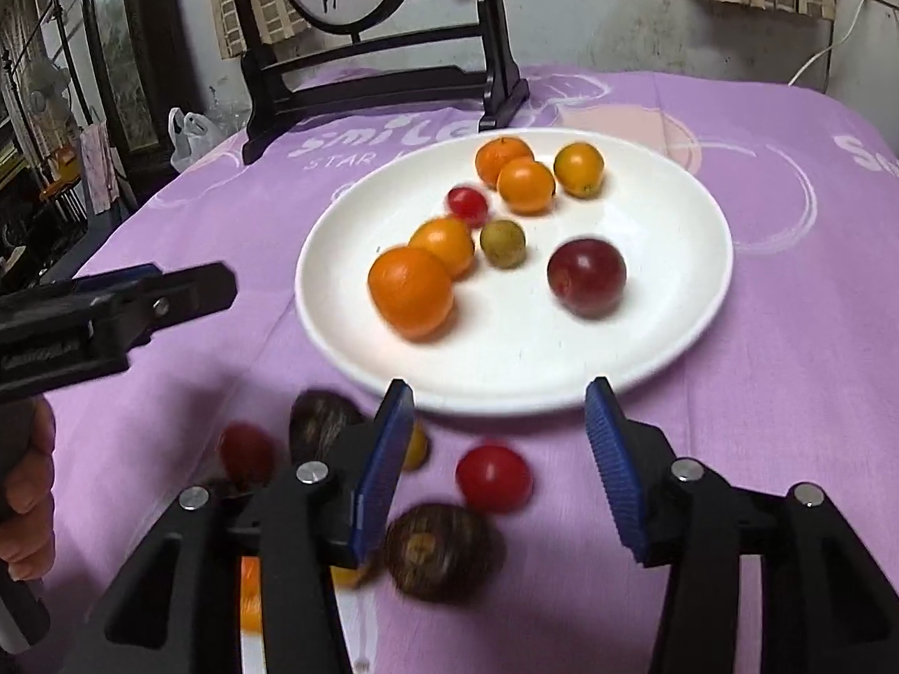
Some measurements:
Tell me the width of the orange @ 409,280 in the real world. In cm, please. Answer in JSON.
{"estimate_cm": 4.5}
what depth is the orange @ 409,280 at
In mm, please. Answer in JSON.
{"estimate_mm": 200}
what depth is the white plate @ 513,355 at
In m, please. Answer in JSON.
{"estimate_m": 0.207}
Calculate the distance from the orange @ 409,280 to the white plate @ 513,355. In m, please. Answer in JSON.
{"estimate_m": 0.062}
